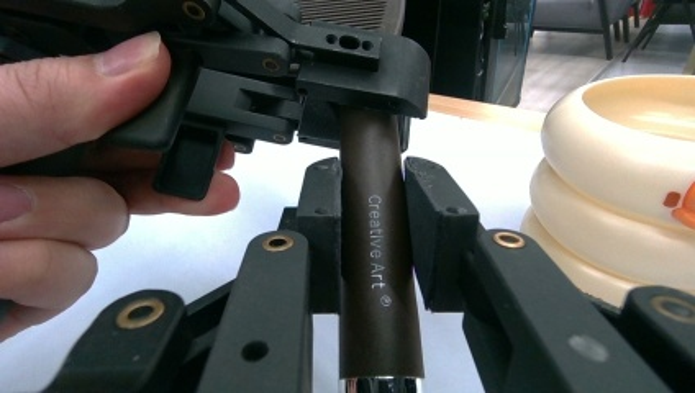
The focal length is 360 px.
The camera depth at the surface at (640, 18) is 2660mm.
The camera depth at the brown handle at (377, 246) is 87mm.
The brown handle at (377, 246) and the surface at (286, 195) sit about 221mm from each other.
The surface at (456, 192) has a depth from the camera of 82mm.
Measured from the camera, the closer of the surface at (286, 195) and the surface at (646, 27) is the surface at (286, 195).
The 3D distance between the surface at (646, 27) and the surface at (640, 18) comes to 590mm.
